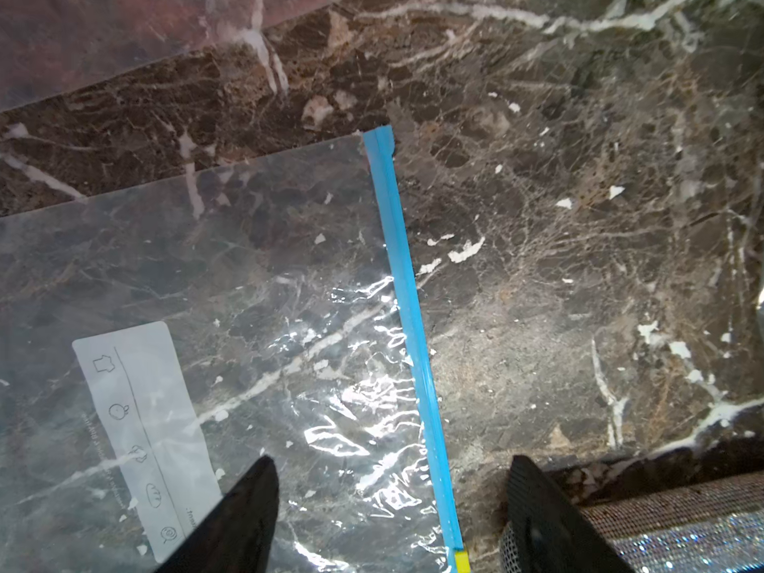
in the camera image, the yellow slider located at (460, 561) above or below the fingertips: below
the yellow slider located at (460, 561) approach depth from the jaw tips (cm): 5.7
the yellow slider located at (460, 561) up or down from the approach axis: down
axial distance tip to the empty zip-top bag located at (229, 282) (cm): 10.0
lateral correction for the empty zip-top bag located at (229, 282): left
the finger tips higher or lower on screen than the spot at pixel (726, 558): higher
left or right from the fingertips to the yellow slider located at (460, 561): right
